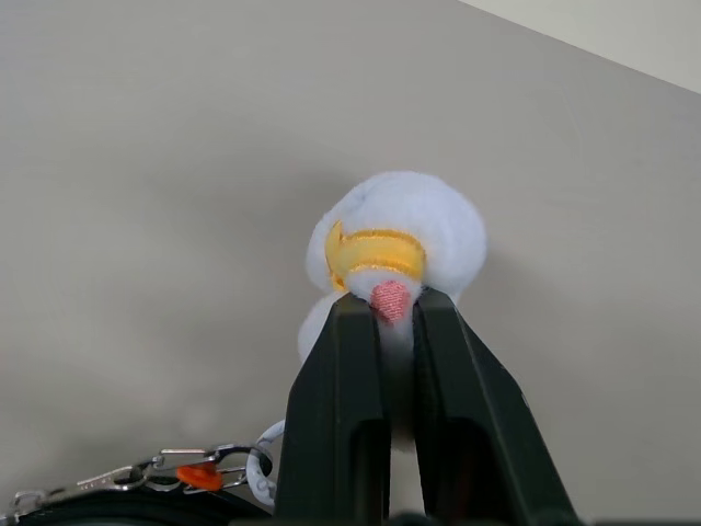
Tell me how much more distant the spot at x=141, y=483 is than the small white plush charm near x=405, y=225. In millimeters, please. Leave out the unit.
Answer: 28
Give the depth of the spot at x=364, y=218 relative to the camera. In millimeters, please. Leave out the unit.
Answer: 92
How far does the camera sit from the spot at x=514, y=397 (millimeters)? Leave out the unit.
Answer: 65
